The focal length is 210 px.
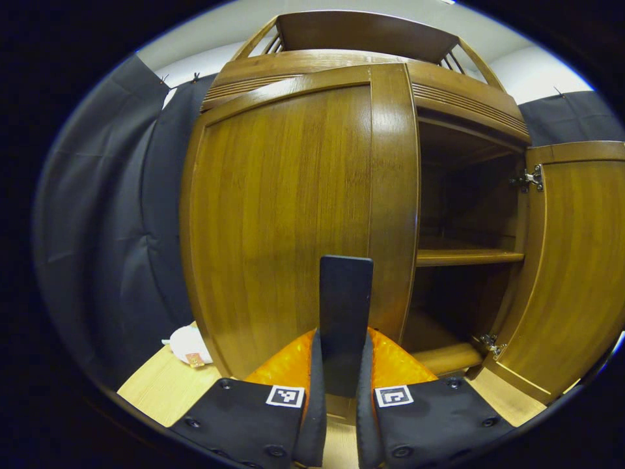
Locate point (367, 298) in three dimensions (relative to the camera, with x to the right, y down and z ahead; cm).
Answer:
(3.2, 4.3, 11.4)

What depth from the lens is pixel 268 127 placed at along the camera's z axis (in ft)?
0.62

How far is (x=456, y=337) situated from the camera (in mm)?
396

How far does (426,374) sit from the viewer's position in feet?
0.21

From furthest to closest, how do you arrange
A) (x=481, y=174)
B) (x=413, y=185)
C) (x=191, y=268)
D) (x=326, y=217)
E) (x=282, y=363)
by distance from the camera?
(x=481, y=174)
(x=191, y=268)
(x=326, y=217)
(x=413, y=185)
(x=282, y=363)

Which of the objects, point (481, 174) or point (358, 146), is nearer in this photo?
point (358, 146)

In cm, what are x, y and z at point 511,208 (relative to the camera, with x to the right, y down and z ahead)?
(37.0, -5.9, 25.6)

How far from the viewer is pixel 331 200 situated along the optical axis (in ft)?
0.58

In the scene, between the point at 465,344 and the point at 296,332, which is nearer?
the point at 296,332

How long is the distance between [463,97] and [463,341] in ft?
2.06

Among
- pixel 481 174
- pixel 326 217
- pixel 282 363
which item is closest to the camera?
pixel 282 363

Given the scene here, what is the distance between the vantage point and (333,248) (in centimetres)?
17.8

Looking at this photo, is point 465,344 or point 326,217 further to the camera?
point 465,344

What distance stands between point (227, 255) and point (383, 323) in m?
0.18

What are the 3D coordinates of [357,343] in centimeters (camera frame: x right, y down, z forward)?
(2.7, 7.9, 11.4)

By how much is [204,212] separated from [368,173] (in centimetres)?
19.8

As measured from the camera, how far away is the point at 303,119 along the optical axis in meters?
0.17

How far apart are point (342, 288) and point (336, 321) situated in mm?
25

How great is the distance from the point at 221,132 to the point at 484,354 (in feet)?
2.29

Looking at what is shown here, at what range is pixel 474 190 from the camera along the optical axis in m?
0.38

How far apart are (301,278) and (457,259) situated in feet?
0.72

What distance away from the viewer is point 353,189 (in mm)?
168

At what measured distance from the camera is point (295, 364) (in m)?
0.09
